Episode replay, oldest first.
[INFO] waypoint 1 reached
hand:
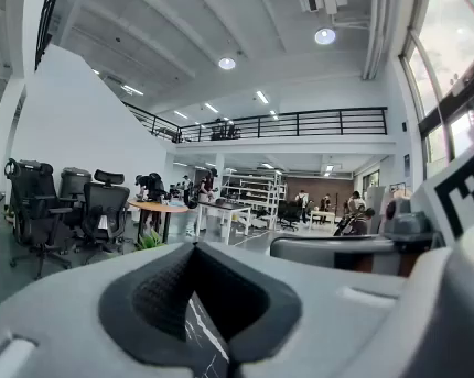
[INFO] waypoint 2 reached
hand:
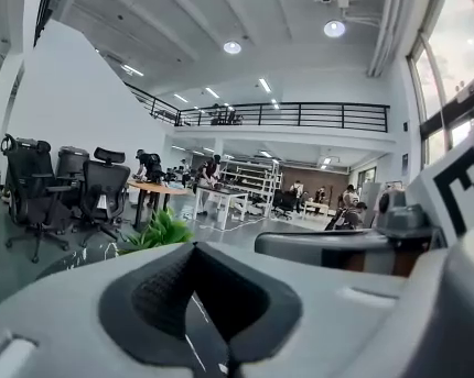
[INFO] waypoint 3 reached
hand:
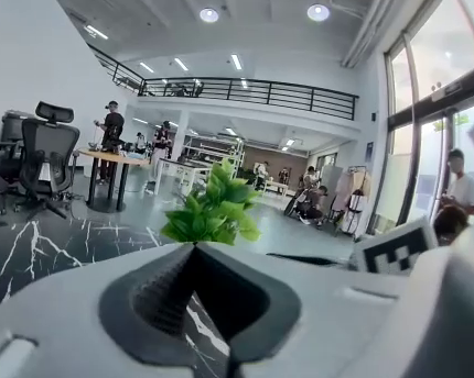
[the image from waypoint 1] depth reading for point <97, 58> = 3.8 meters
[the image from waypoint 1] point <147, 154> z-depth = 4.1 meters
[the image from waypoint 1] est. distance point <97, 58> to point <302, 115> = 8.1 meters
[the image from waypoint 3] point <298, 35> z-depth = 4.2 meters
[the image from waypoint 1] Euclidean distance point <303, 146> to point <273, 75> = 2.9 meters
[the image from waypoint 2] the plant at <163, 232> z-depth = 0.5 meters
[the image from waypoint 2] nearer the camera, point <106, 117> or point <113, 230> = Point <113, 230>
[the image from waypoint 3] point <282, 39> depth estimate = 4.3 meters
